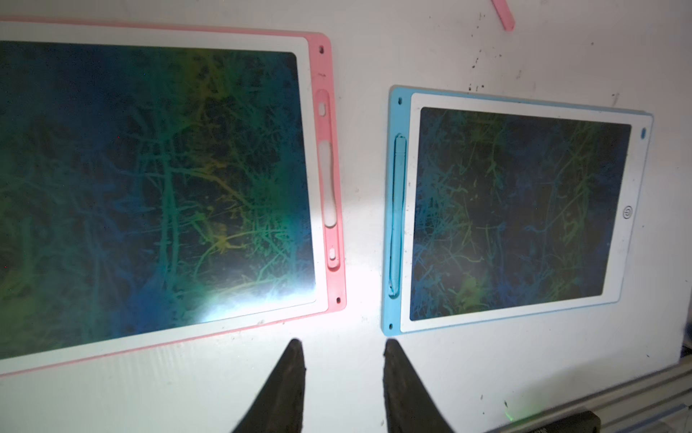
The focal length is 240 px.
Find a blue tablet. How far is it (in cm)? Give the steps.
Pixel: (525, 210)
Edges: (513, 316), (522, 99)
Span in pixels = √((522 − 513)² + (316 − 99)²) = 217 px
Physical span ≈ 19.0 cm
Depth = focal length × physical span / span in pixels = 240 × 19.0 / 217 = 21.0 cm
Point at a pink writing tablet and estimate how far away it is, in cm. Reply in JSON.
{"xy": [328, 74], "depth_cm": 16.6}
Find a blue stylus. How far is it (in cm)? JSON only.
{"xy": [397, 210], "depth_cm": 19.2}
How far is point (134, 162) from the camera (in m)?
0.15
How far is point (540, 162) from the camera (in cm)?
21.8
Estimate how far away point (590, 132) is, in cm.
22.7
